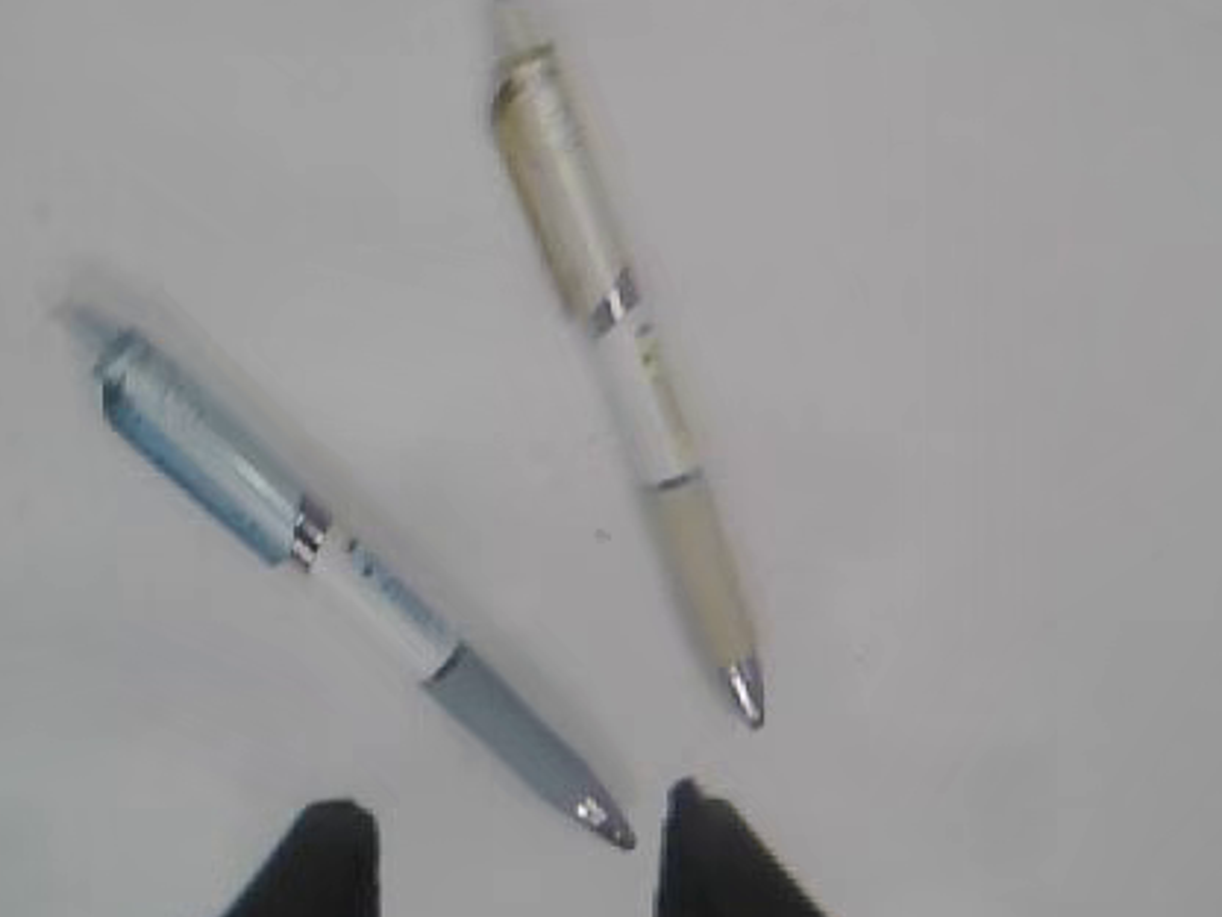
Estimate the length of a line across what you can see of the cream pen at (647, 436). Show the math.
Actual span ≈ 14.6 cm
Endpoints: (494, 9), (751, 725)
Span in the image = √((751 − 494)² + (725 − 9)²) = 761 px
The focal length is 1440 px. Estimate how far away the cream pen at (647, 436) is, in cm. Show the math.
Distance = focal length × actual span / span in the image = 1440 × 14.6 / 761 = 27.6 cm
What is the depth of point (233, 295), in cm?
26.3
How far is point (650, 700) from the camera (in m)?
0.289
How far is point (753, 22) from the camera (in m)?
0.275
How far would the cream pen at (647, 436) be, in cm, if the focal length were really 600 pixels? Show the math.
Distance = focal length × actual span / span in the image = 600 × 14.6 / 761 = 11.5 cm
